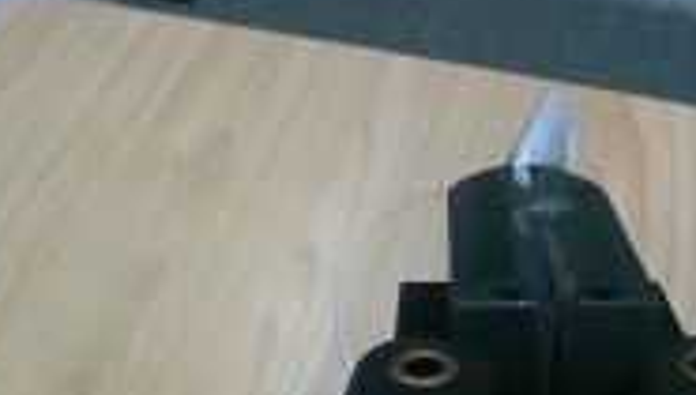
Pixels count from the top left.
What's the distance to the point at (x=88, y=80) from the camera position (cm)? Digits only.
42.7

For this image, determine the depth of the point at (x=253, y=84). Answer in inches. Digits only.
15.6

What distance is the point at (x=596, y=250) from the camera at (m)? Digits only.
0.087

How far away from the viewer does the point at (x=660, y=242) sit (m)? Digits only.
0.298

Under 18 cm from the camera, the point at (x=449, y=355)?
yes

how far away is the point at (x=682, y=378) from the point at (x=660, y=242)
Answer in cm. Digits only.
24.5

